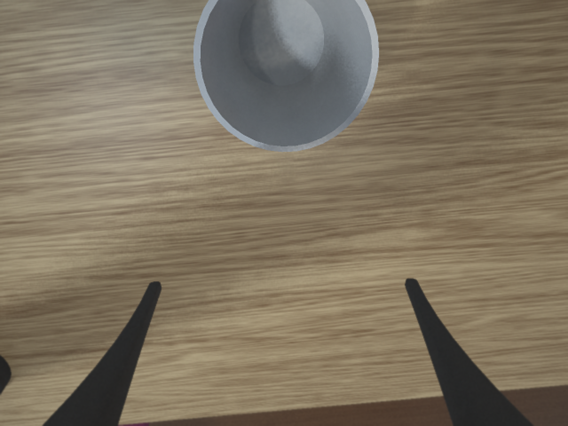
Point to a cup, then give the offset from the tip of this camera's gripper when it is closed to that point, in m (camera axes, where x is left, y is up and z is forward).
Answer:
[286,68], offset (-0.002, 0.118, 0.094)

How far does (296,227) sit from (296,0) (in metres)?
0.16

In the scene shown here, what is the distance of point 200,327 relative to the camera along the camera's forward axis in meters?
0.37

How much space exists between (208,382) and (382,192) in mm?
281

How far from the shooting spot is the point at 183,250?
1.046 feet

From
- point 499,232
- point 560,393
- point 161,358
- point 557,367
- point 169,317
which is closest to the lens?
point 499,232

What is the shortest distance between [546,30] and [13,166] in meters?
0.37

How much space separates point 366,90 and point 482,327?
312 millimetres

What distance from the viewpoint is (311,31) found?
23.1cm

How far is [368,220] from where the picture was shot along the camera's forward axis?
0.31 meters

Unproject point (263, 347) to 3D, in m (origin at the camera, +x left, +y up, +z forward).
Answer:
(0.021, -0.136, 0.387)

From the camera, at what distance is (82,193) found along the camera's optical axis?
287 millimetres

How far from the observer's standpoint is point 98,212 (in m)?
0.30

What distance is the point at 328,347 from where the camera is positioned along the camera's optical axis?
1.282 ft

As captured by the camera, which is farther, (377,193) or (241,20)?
(377,193)

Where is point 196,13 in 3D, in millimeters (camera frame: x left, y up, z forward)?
(52, 118, 227)

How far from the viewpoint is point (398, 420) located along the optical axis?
1851mm

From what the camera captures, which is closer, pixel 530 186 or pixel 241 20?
pixel 241 20
